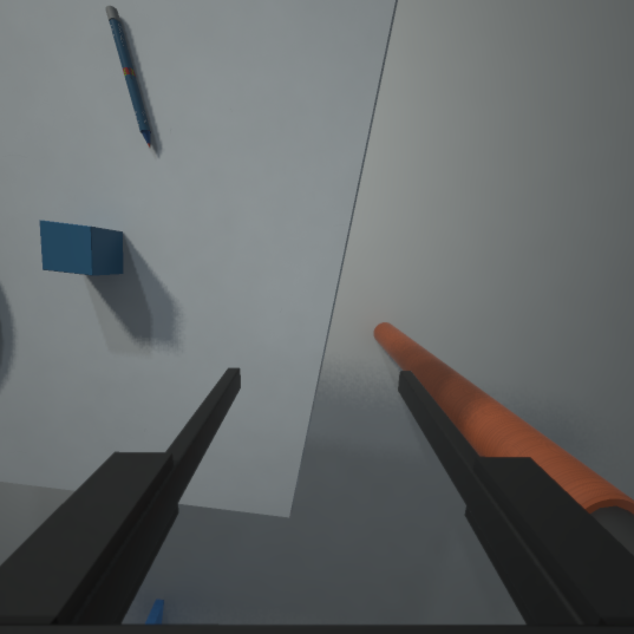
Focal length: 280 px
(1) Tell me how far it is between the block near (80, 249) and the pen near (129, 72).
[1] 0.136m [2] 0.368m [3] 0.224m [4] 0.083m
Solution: 1
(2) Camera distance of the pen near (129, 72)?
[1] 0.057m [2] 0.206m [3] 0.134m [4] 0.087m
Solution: 2
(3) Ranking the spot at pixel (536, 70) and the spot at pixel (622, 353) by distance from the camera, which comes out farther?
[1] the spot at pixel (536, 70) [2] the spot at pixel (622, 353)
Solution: 2
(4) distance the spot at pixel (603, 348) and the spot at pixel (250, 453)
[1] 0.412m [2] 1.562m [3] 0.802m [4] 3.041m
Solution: 2
